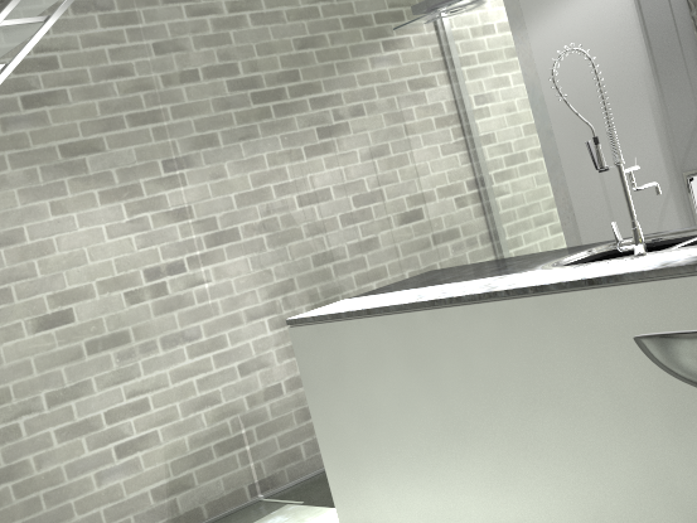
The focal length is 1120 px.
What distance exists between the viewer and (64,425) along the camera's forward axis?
5221 millimetres

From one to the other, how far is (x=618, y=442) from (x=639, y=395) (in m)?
0.20

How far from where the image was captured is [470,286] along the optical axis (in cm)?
415

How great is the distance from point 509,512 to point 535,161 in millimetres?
3227

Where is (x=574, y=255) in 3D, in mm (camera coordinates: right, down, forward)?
(854, -25, 4311)

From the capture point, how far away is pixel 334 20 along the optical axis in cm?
662

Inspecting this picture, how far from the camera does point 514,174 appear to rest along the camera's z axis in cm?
697

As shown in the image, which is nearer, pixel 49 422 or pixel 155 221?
pixel 49 422

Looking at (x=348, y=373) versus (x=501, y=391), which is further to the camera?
(x=348, y=373)

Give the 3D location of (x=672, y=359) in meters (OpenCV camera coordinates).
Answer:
(0.74, 0.22, 2.62)

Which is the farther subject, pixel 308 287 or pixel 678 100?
pixel 308 287

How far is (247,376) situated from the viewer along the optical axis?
19.4 feet

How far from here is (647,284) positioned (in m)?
3.38

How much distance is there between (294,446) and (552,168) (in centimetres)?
202

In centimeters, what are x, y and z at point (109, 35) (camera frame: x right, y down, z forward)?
(-122, -115, 563)

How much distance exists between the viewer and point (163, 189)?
572 cm

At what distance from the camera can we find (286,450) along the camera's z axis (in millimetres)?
6015

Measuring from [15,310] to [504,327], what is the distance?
245 cm

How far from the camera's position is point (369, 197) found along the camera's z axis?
662 cm

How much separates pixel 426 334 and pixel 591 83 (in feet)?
6.90

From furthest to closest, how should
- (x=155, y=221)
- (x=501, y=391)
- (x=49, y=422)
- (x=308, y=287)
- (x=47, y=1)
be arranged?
1. (x=308, y=287)
2. (x=155, y=221)
3. (x=49, y=422)
4. (x=47, y=1)
5. (x=501, y=391)

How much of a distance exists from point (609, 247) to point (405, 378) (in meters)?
0.94

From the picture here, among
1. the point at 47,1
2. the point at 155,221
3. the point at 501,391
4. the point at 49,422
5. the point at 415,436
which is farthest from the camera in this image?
the point at 155,221
